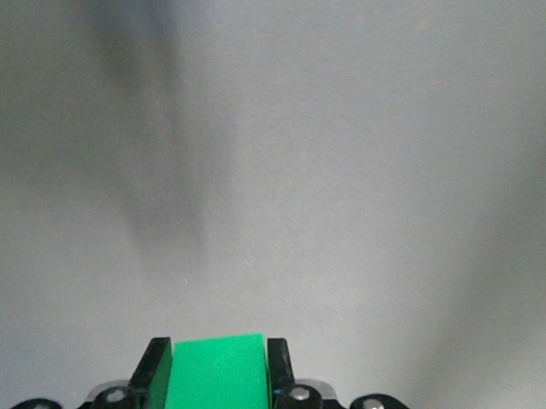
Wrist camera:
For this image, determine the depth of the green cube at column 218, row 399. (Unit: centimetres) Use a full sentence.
The green cube at column 218, row 399 lies at roughly 12.8 cm from the camera.
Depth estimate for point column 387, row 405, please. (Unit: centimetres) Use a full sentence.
The range from the camera to point column 387, row 405 is 10.8 cm.
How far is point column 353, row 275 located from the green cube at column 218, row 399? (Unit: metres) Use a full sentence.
Point column 353, row 275 and the green cube at column 218, row 399 sit about 0.206 m from each other.
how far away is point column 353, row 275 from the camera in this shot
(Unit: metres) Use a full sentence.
In camera coordinates, point column 353, row 275 has a depth of 0.320 m.
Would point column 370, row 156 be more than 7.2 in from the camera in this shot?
yes
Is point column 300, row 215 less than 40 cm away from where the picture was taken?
yes
